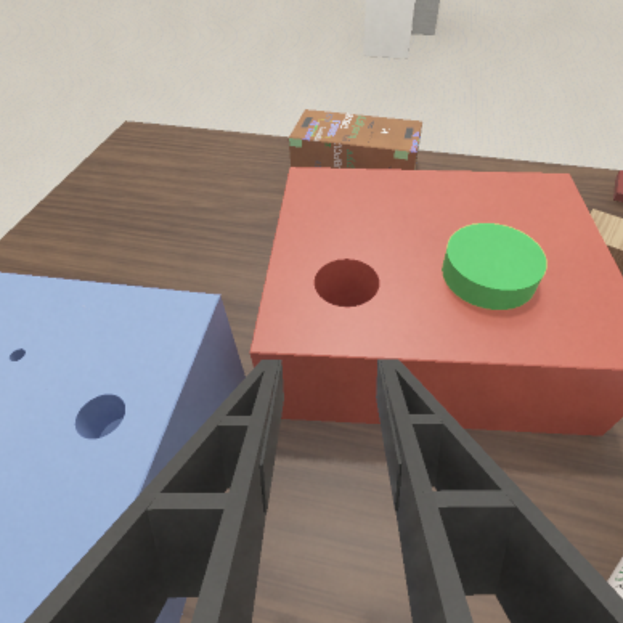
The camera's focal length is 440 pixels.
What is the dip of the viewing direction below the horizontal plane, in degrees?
51
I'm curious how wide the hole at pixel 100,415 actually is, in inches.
0.6
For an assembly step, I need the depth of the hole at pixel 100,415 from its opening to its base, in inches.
0.7
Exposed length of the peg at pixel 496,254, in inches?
0.5
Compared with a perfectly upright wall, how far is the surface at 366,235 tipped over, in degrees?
90
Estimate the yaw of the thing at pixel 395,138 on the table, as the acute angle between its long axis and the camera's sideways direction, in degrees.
15
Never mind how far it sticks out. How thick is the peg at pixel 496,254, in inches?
1.7
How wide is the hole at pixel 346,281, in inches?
1.2
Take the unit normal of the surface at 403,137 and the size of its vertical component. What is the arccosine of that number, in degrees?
0
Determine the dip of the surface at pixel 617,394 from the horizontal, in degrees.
90
